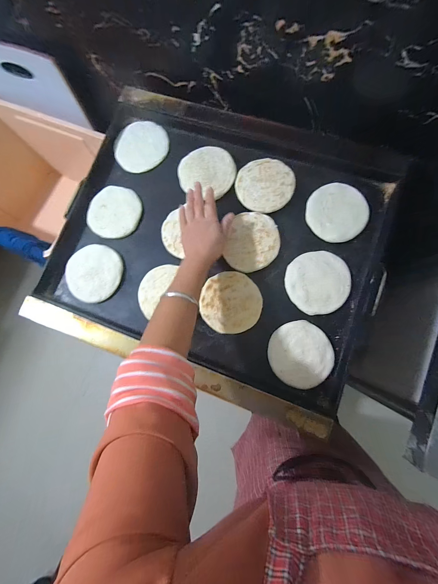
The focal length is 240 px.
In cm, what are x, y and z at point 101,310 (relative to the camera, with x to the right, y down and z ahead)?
(-26.2, 4.1, 53.8)

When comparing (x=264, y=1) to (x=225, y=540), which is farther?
(x=264, y=1)

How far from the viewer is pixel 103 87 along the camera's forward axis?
0.631 metres

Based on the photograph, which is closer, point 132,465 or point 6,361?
point 132,465

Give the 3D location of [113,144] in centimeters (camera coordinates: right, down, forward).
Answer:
(-25.5, -35.5, 58.3)

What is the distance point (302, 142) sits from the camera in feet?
1.726

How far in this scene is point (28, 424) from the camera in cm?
153.1

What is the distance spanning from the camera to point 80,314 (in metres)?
0.506

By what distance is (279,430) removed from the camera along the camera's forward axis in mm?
589

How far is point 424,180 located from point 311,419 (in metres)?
0.774

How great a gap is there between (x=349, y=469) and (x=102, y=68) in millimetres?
994

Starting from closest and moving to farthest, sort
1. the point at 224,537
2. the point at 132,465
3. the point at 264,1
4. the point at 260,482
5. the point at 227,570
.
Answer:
the point at 227,570 → the point at 224,537 → the point at 132,465 → the point at 260,482 → the point at 264,1

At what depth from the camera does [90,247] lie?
543 millimetres

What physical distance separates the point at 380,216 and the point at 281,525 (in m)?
0.555

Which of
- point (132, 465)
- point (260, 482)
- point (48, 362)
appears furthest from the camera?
point (48, 362)

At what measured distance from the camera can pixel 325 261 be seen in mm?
496

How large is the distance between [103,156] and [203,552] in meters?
0.696

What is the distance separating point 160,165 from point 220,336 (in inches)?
16.79

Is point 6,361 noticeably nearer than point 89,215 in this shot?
No

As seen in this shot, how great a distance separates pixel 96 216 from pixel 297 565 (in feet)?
2.053

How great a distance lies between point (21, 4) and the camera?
0.513 metres

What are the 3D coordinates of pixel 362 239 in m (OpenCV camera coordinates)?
(0.302, -0.110, 0.511)

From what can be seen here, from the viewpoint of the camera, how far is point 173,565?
5.52 inches
